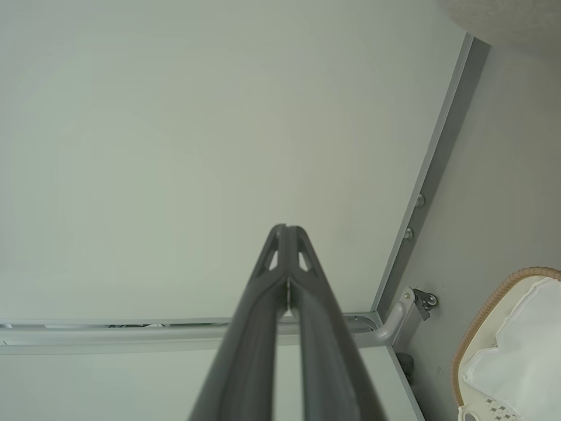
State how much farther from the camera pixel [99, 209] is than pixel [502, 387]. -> About 20.1 centimeters
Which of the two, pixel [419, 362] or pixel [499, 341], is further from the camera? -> Pixel [419, 362]
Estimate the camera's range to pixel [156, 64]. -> About 52.5 centimeters
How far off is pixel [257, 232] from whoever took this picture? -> About 74.7 centimeters
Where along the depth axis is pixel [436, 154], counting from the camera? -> About 75.7 centimeters
